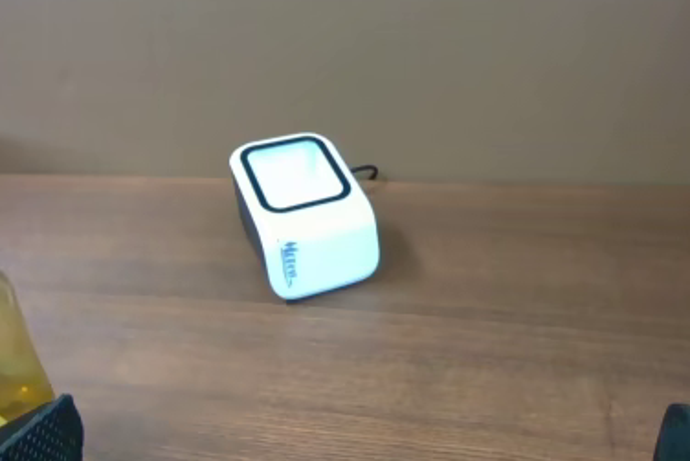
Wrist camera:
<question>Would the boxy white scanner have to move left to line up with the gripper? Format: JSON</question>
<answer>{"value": false}</answer>
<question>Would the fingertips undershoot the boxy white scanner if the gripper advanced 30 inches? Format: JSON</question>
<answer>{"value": false}</answer>
